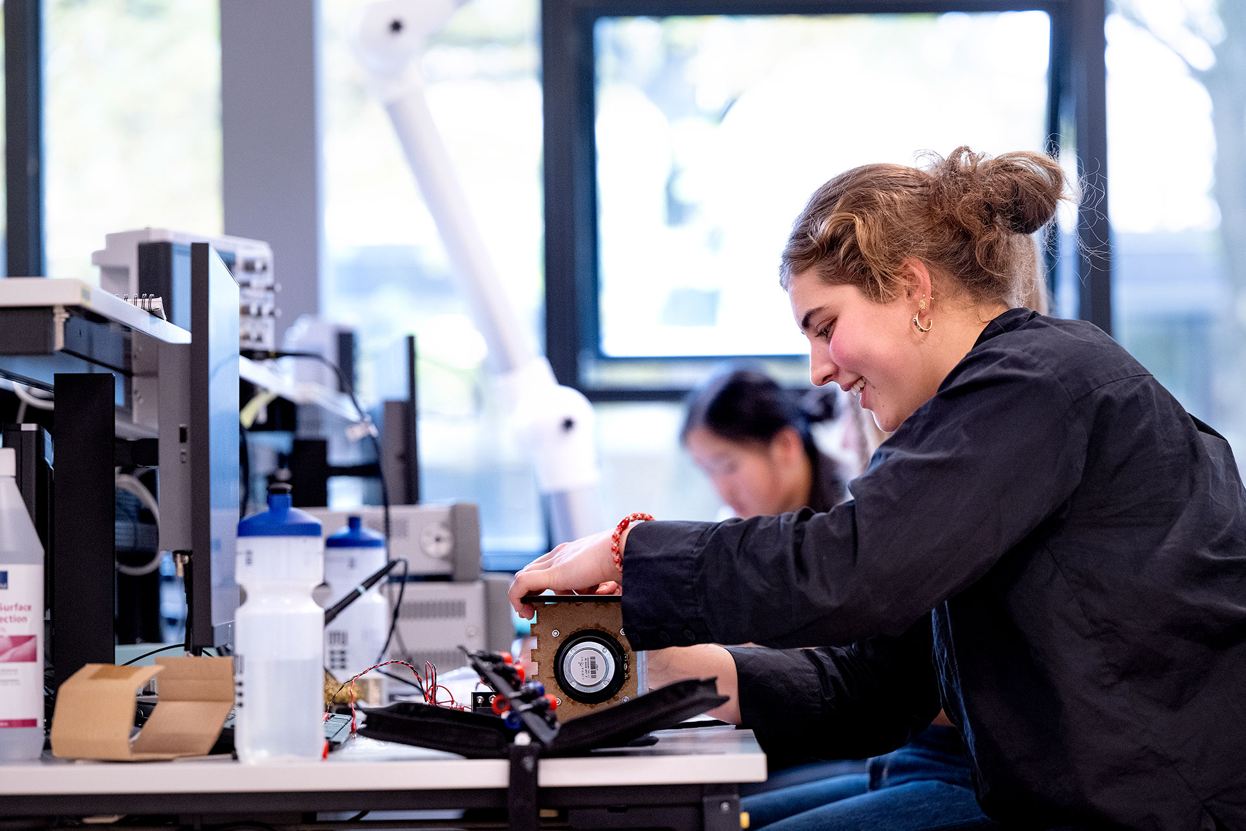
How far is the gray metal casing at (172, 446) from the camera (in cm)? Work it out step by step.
Edges: (175, 343), (174, 551)
Real size ≈ 19.9 cm
Size in the image = sqrt((175 - 174)^2 + (551 - 343)^2) = 208 px
Focal length ≈ 2700 px
Distance = focal length * real size / size in the image = 2700 * 19.9 / 208 = 258.3 cm
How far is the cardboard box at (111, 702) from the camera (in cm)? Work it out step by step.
Edges: (55, 710), (234, 704)
Real size ≈ 15.7 cm
Size in the image = sqrt((234 - 55)^2 + (710 - 704)^2) = 179 px
Distance = focal length * real size / size in the image = 2700 * 15.7 / 179 = 236.8 cm
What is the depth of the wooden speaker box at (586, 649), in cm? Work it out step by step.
Edges: (566, 594), (566, 721)
Real size ≈ 11.7 cm
Size in the image = 721 - 594 = 127 px
Distance = focal length * real size / size in the image = 2700 * 11.7 / 127 = 248.7 cm
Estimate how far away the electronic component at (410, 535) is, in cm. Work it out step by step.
Edges: (303, 509), (477, 505)
Real size ≈ 21.7 cm
Size in the image = sqrt((477 - 303)^2 + (509 - 505)^2) = 174 px
Distance = focal length * real size / size in the image = 2700 * 21.7 / 174 = 336.7 cm
